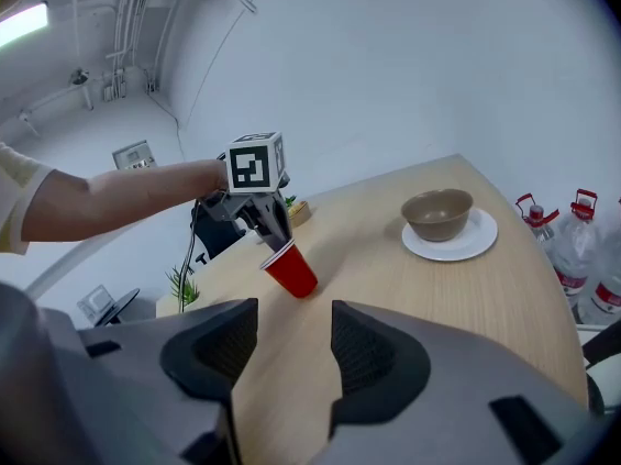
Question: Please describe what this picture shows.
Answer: A person uses a hand-held gripper bearing a marker cube to hold a cup above a wooden table, on which a bowl rests on a plate, while the jaws of another gripper appear in the foreground.

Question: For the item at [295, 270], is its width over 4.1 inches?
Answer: nope

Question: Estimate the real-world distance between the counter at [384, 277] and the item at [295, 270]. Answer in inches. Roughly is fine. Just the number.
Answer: 5

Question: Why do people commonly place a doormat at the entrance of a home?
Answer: People place a doormat at the entrance so that dirt and moisture can be wiped from shoes before entering.

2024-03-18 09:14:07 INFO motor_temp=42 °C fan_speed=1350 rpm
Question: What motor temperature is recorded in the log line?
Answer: The recorded motor temperature is 42 °C.

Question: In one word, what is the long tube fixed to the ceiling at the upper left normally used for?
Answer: Lighting

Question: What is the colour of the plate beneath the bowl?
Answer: The plate is white.

